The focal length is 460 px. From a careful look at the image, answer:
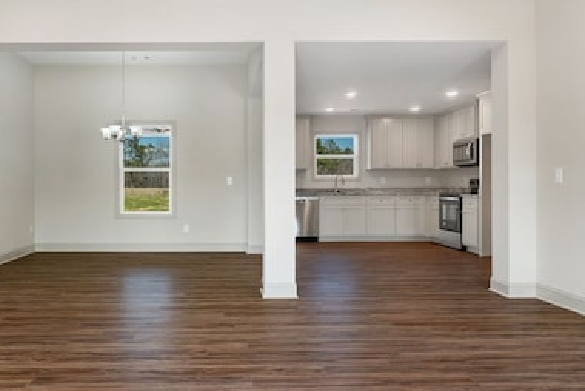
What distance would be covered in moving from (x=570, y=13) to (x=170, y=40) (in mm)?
3242

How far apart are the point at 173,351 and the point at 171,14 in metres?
2.82

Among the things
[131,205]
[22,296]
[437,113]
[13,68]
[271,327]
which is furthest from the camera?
[437,113]

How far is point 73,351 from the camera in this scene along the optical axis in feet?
8.68

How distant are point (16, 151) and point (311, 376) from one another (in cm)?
540

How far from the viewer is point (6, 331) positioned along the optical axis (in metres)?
2.96

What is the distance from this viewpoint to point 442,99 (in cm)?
745

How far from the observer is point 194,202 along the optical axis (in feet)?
22.5

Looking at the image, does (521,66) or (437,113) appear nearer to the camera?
(521,66)

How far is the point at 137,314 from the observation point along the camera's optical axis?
3.47 m

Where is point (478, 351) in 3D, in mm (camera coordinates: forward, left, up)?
(2962, -1095, -946)

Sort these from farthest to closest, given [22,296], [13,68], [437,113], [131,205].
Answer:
[437,113] > [131,205] > [13,68] > [22,296]

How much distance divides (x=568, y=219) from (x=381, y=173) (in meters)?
5.37

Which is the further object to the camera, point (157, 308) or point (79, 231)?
point (79, 231)

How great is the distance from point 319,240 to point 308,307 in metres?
4.70

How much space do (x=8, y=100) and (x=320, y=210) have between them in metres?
5.40

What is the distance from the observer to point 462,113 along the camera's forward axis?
8.05m

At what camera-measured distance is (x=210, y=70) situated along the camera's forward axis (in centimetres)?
682

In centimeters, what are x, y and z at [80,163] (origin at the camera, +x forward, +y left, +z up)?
(665, 325, 48)

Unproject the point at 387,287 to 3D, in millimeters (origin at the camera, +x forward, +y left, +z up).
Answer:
(4759, -910, -915)

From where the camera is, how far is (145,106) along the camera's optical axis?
22.1ft

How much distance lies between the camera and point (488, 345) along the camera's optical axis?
10.1 ft

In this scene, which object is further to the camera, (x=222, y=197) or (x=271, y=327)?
(x=222, y=197)
